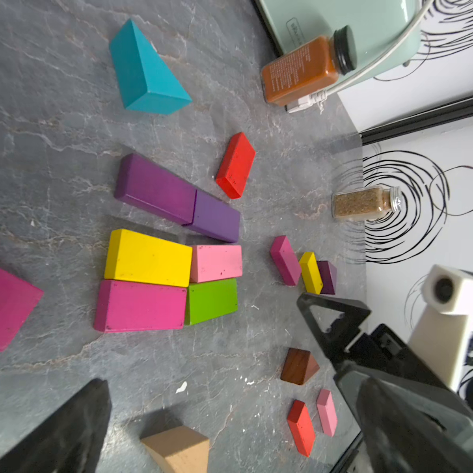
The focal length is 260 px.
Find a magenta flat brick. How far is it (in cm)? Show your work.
Pixel: (139, 304)
Opposite edges: (97, 304), (185, 314)
Span in pixels = sqrt((185 - 97)^2 + (314 - 304)^2) = 89 px
Real span: about 6.2 cm
Depth = focal length * real span / span in pixels = 260 * 6.2 / 89 = 18.1 cm
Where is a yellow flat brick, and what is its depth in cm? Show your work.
Pixel: (148, 257)
Opposite edges: (107, 253), (190, 263)
Span in pixels = sqrt((190 - 107)^2 + (263 - 253)^2) = 84 px
Real span: about 6.1 cm
Depth = focal length * real span / span in pixels = 260 * 6.1 / 84 = 18.9 cm
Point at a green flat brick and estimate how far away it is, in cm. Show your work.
Pixel: (211, 300)
Opposite edges: (208, 282), (213, 318)
Span in pixels = sqrt((213 - 208)^2 + (318 - 282)^2) = 36 px
Real span: about 2.9 cm
Depth = focal length * real span / span in pixels = 260 * 2.9 / 36 = 20.9 cm
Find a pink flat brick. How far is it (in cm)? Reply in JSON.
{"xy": [216, 263], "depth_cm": 23.1}
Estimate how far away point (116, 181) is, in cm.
18.0
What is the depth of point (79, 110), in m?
0.165
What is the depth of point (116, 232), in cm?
16.9
